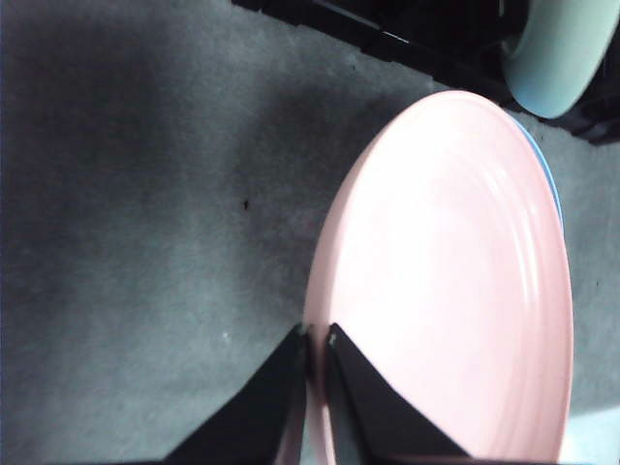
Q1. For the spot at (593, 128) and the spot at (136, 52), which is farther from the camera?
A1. spot at (593, 128)

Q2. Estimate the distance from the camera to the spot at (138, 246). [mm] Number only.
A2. 216

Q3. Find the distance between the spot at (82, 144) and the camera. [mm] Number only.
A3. 205

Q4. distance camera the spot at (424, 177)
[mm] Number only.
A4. 192

